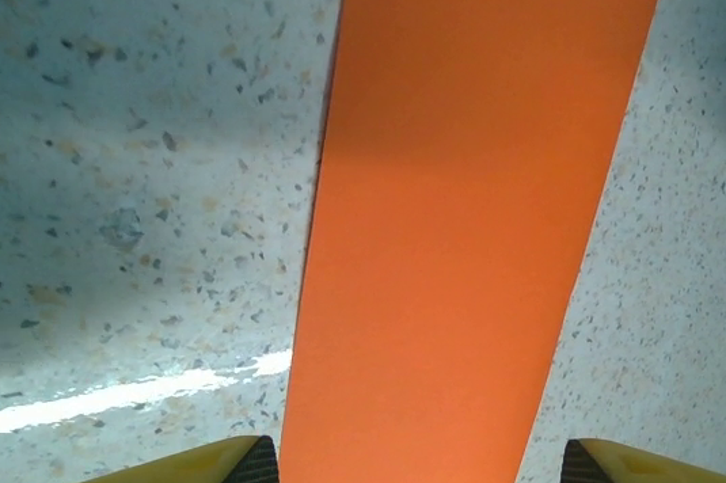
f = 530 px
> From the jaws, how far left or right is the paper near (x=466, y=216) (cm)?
right by 1.4
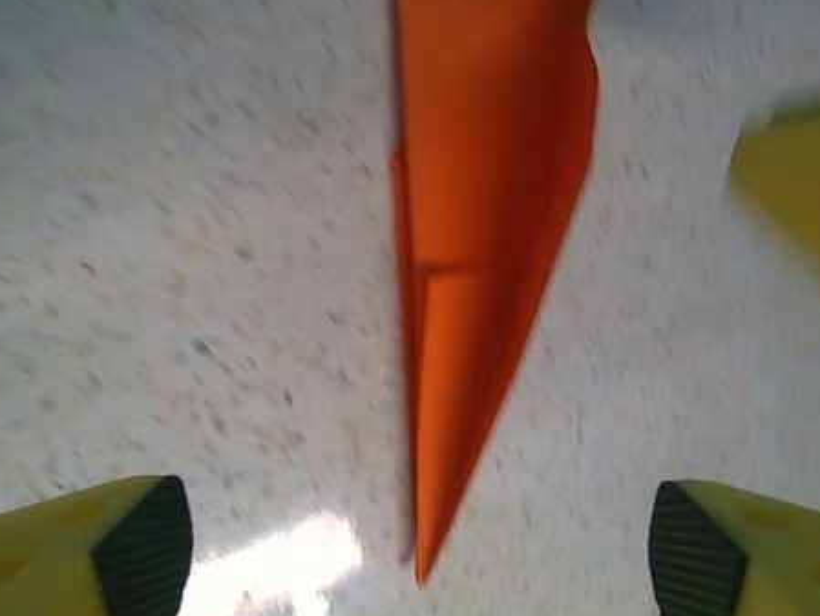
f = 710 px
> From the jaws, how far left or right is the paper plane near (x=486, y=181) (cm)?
right by 2.1
